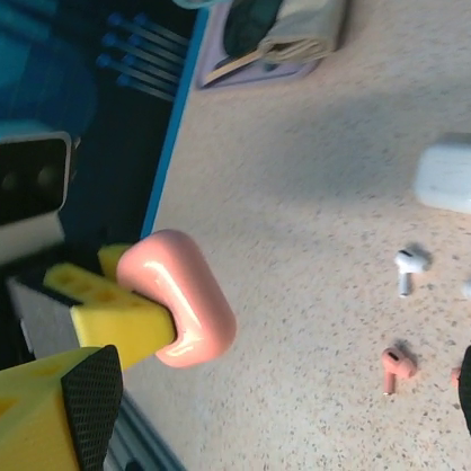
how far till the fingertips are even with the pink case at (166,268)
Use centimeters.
8.0 cm
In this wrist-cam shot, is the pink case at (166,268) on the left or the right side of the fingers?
left
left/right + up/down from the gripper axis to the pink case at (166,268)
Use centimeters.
4.8 cm left, 2.9 cm down
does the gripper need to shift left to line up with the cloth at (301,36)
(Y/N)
N
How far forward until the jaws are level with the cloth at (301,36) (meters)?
0.359 m
